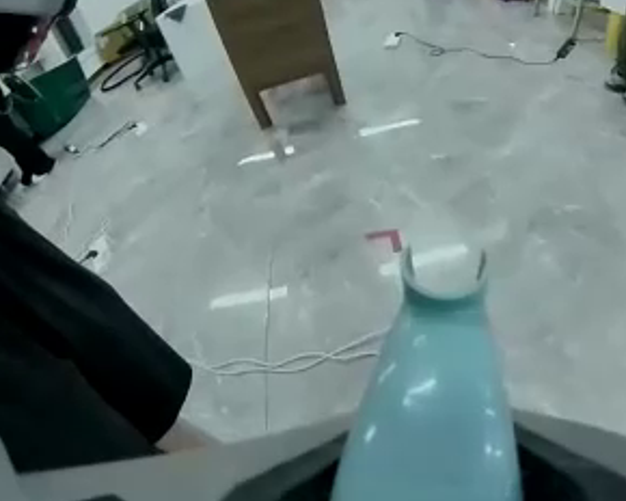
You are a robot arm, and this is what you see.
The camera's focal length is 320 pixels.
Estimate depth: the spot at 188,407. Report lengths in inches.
37.8
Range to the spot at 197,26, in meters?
2.500
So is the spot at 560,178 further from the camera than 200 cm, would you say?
No.
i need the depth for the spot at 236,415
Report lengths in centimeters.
88.6
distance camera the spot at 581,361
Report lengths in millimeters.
595
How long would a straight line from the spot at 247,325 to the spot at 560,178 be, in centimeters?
118.9
